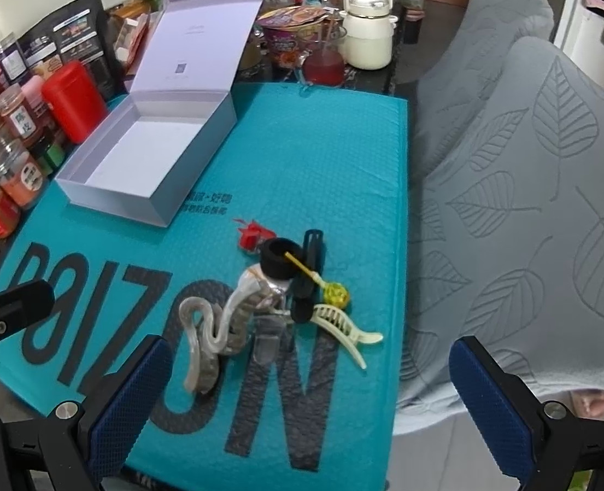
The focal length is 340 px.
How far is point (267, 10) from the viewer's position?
0.672m

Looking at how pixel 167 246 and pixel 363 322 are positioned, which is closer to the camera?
pixel 363 322

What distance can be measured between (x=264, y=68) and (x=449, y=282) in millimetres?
552

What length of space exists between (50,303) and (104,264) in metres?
0.302

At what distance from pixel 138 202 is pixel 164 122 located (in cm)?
23.9

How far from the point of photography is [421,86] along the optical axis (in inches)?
34.25

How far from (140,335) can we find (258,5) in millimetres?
539

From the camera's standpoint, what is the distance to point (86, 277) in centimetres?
38.2

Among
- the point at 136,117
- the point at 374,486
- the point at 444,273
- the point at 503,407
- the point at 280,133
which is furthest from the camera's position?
the point at 136,117

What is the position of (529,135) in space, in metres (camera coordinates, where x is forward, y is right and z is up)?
(0.335, 0.284, 0.137)

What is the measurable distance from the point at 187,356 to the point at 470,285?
0.341 meters

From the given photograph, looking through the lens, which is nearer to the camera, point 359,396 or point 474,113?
point 359,396

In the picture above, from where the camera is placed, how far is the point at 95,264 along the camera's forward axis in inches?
15.44

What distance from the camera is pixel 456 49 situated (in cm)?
73.0

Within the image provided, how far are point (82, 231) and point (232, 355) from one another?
0.309 m

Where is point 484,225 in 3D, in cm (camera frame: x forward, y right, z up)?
(39.1, 23.7, 2.5)

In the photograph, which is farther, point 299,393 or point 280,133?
point 280,133

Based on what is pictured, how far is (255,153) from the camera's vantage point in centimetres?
47.1

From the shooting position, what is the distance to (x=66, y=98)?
1.551 ft

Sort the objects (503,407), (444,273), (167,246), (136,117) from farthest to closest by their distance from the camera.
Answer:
(136,117) → (444,273) → (167,246) → (503,407)

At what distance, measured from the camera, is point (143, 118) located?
560 millimetres

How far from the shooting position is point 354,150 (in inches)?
17.82

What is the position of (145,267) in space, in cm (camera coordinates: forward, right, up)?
(38.4, -19.3, -2.7)
